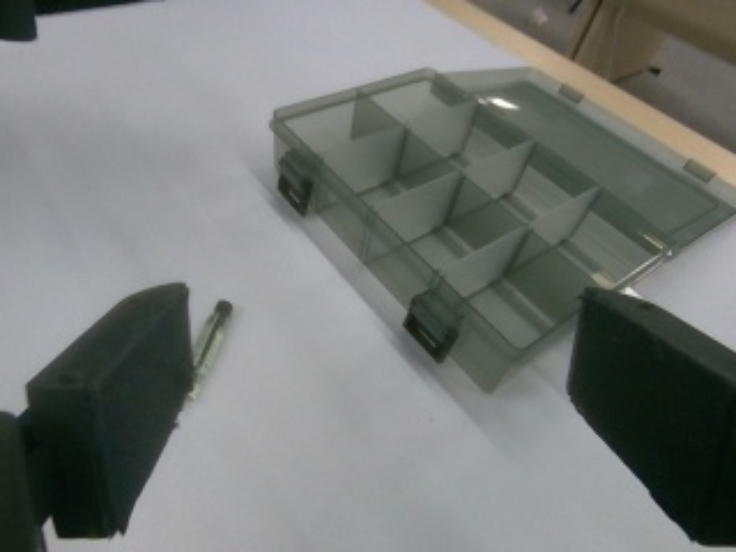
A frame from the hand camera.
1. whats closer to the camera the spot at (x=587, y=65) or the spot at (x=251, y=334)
the spot at (x=251, y=334)
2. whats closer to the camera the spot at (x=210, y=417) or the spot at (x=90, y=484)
the spot at (x=90, y=484)
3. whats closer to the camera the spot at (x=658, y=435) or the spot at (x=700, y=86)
the spot at (x=658, y=435)
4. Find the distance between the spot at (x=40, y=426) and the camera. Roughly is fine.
59 millimeters
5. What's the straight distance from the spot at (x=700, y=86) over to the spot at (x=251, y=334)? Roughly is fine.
2406 millimeters
